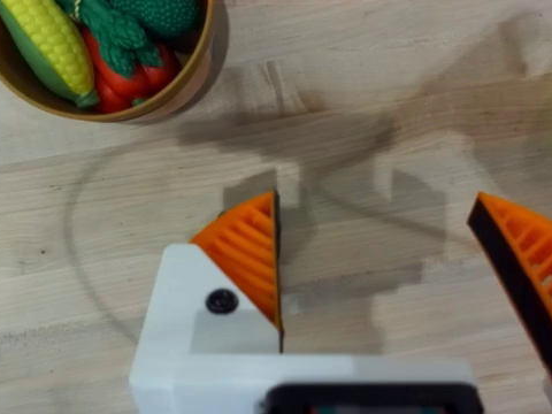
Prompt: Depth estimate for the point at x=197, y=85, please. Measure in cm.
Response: 30

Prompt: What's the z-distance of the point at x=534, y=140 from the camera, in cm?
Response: 35

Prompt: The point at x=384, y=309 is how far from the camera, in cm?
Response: 35

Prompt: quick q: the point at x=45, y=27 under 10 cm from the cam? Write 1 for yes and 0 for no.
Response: 0

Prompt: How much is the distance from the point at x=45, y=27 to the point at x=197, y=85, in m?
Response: 0.10

